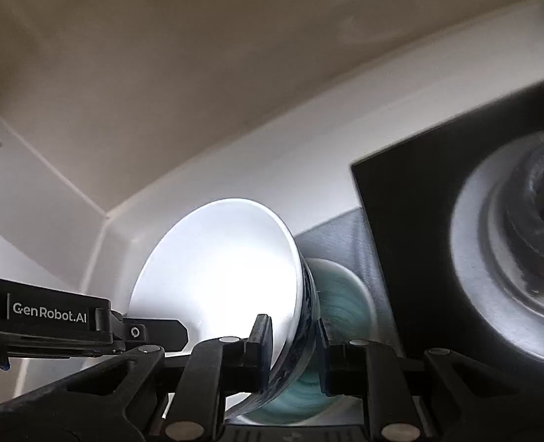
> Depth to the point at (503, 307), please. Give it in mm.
190 mm
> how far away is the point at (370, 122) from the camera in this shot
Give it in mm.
392 mm
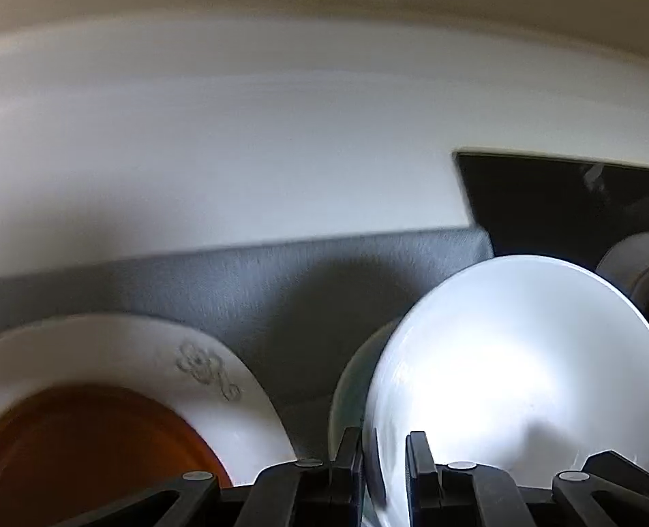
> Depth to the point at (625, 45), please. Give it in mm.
355 mm
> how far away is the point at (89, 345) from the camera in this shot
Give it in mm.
220 mm
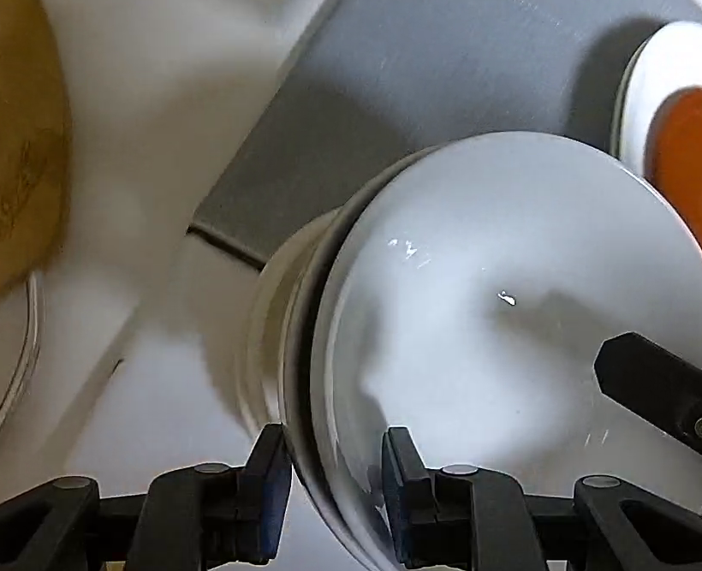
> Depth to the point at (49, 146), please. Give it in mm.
231 mm
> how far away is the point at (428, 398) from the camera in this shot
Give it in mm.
161 mm
